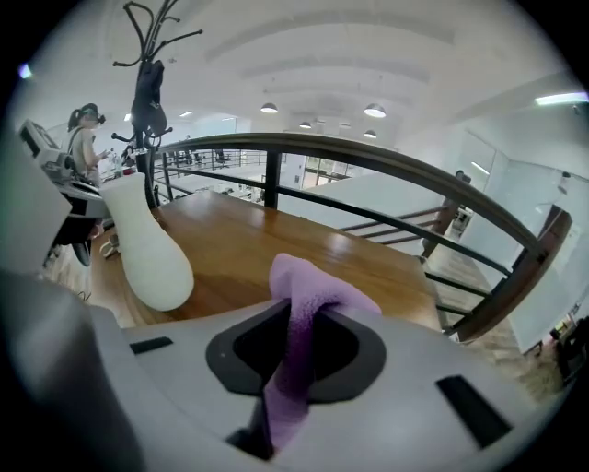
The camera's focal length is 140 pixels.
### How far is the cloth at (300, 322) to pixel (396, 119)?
531.6 cm

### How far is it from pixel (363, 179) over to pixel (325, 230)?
160.1 cm

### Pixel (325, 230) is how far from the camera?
44.1 cm

